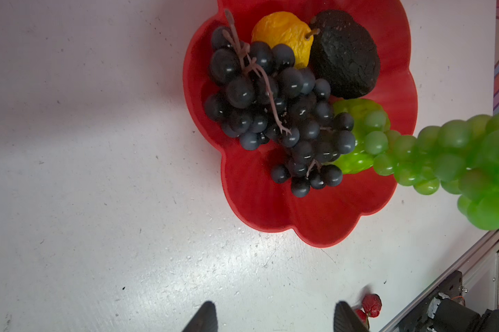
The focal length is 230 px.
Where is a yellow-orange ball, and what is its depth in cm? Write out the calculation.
Position in the image: (282, 35)
Edge pixels: (260, 19), (310, 50)
Apparent span = sqrt((310 - 260)**2 + (50 - 19)**2) = 59 px
Real span ~ 4.5 cm
Distance from the camera = focal length * real span / apparent span = 230 * 4.5 / 59 = 17.5 cm
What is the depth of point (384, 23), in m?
0.241
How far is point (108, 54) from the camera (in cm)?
16.8
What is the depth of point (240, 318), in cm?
24.9
